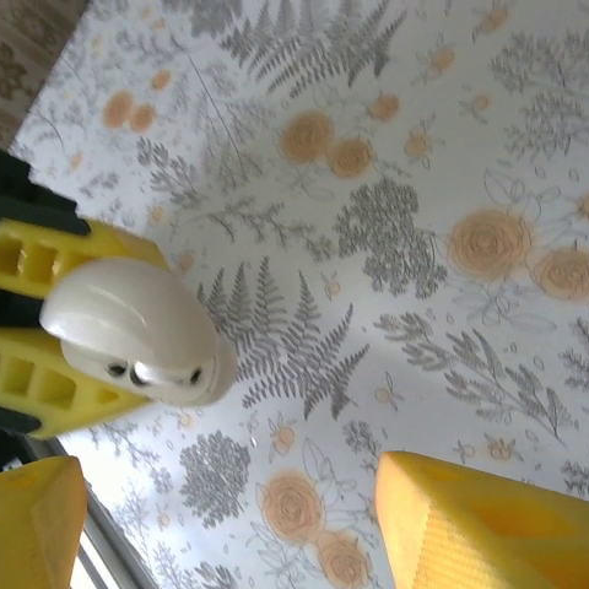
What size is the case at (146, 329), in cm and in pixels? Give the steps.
Real size ≈ 4.7 cm
Endpoints: (48, 295), (228, 358)
Apparent size = √((228 - 48)² + (358 - 295)²) = 191 px
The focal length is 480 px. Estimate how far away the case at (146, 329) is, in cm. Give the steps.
Depth = focal length × real size / apparent size = 480 × 4.7 / 191 = 11.8 cm
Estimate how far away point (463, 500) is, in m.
0.070
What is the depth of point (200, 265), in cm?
37.4
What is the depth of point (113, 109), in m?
0.475
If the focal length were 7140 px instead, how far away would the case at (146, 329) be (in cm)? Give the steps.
Depth = focal length × real size / apparent size = 7140 × 4.7 / 191 = 175.7 cm
